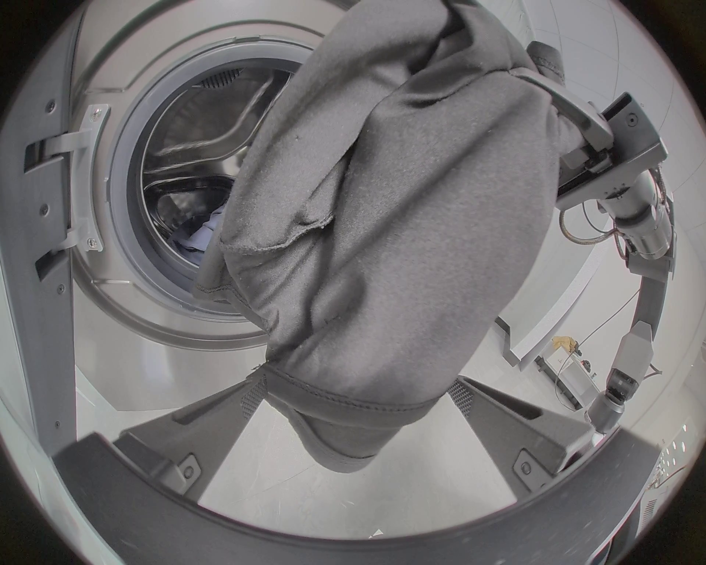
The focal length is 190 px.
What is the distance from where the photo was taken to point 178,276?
0.19 meters

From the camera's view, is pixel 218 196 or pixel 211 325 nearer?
pixel 211 325

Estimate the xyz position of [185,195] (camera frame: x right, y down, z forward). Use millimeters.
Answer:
(-379, -197, 319)

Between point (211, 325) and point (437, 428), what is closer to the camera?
point (211, 325)

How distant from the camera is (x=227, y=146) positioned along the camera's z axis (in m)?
0.30

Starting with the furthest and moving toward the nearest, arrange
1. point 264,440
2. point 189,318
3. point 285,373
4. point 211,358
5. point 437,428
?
point 437,428, point 264,440, point 211,358, point 189,318, point 285,373

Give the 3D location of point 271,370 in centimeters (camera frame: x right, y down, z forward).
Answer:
(-4.4, 4.8, 9.2)

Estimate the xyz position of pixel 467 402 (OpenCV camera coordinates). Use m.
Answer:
(0.054, 0.057, 0.072)

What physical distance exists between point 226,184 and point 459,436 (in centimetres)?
110.5

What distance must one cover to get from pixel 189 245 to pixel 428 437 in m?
0.86

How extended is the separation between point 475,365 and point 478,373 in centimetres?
7.0

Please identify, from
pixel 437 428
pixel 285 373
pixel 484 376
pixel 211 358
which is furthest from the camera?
pixel 484 376

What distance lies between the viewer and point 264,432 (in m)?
0.35

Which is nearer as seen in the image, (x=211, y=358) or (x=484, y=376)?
(x=211, y=358)

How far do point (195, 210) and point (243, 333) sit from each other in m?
0.33

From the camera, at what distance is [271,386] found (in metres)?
0.09

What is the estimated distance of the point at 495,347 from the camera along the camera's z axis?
1454 mm

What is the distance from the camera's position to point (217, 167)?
12.33 inches

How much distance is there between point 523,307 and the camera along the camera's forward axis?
1822mm

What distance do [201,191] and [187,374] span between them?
0.38 metres

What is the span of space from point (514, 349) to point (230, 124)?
2140mm

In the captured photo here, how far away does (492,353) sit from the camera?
1.32 meters

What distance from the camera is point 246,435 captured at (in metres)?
0.33
